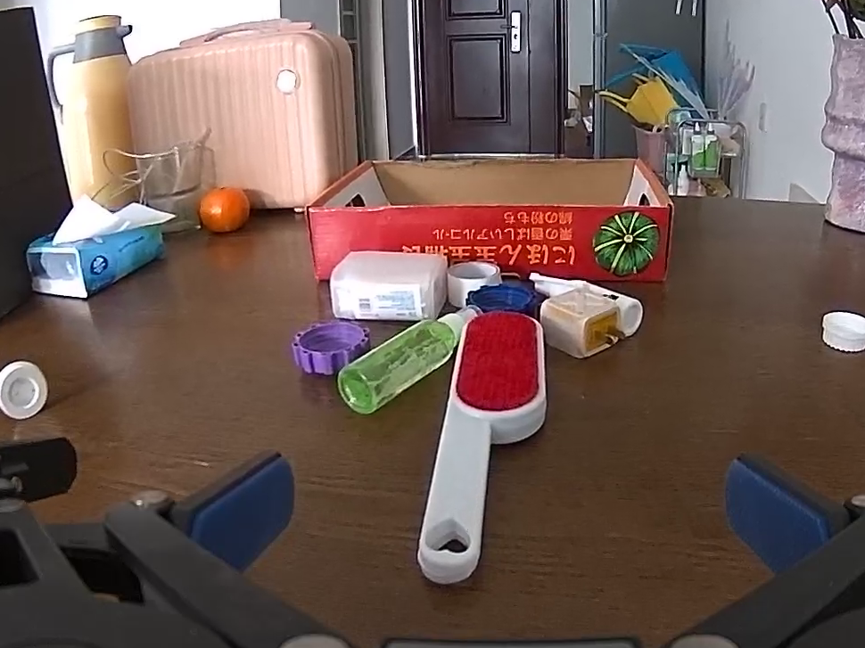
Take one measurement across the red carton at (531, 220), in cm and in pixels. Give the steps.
Real span ≈ 32.3 cm
Edges: (308, 220), (671, 220)
Span in pixels = 671 - 308 = 363 px
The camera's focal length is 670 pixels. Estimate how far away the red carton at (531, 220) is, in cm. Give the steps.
Distance = focal length · real span / span in pixels = 670 · 32.3 / 363 = 59.6 cm
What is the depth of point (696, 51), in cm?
306.9
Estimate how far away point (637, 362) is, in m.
0.45
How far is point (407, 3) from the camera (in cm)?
464.5
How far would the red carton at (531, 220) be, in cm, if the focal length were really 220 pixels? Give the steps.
Distance = focal length · real span / span in pixels = 220 · 32.3 / 363 = 19.6 cm
